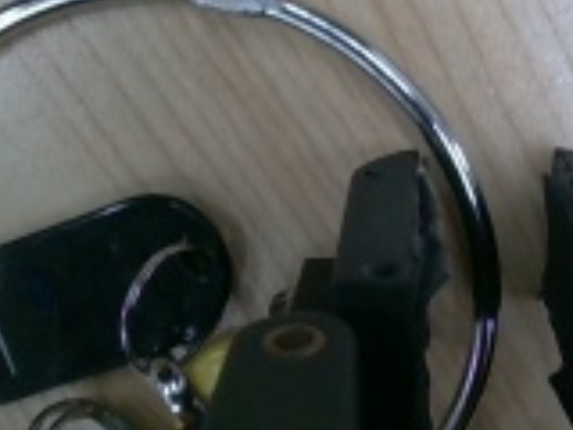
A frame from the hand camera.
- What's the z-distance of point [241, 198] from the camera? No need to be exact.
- 4 in
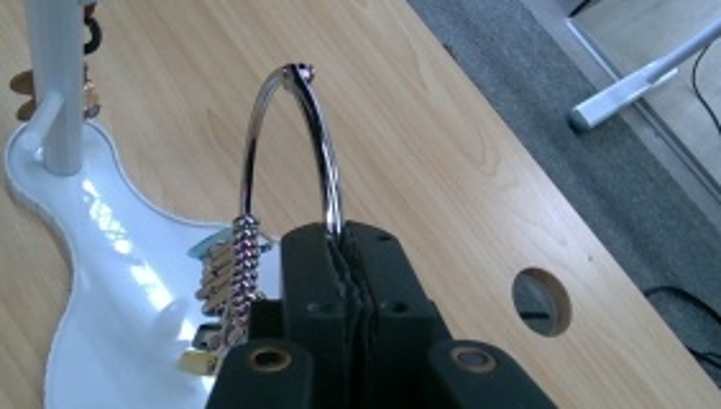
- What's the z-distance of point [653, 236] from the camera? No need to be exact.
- 60 in
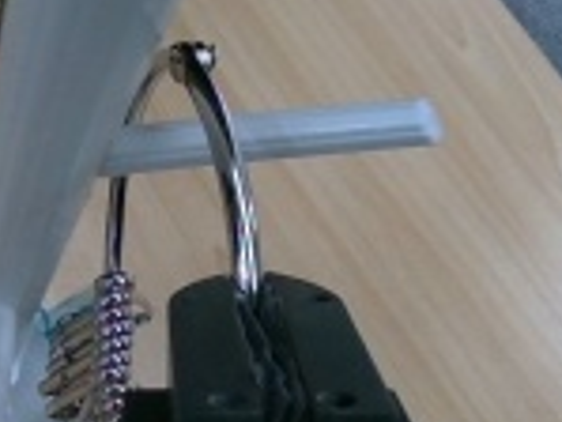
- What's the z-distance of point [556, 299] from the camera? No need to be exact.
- 14 in
